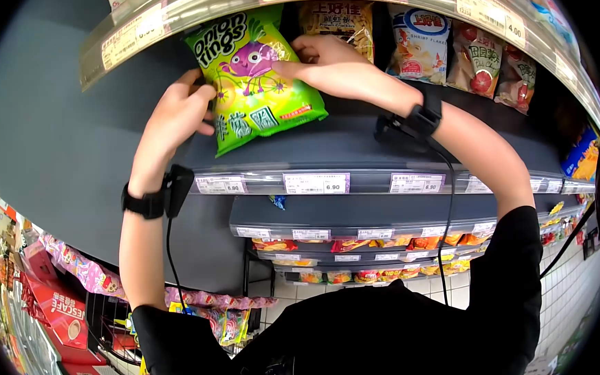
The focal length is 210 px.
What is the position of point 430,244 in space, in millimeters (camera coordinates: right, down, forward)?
(494, 207, 669)

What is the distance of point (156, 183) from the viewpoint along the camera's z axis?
0.191m

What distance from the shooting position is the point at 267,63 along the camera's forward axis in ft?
0.738

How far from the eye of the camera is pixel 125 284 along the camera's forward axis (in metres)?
0.199

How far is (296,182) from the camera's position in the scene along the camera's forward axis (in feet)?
1.076

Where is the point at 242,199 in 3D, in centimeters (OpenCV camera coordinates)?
(-16.1, 3.4, 58.4)

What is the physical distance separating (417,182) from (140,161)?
371 mm

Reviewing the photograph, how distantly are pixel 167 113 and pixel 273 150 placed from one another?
0.567ft

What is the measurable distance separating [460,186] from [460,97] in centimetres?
30.8

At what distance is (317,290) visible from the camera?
1.374 meters

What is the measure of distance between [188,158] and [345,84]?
31.1 cm

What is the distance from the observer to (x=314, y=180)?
32.3cm

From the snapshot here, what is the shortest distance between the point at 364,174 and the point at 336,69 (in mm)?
168

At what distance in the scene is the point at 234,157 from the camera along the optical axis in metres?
0.332

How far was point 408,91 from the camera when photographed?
0.175 m

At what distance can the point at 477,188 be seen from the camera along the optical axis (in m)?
0.285

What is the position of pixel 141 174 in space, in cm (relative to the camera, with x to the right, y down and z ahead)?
(-16.3, -1.4, 17.5)
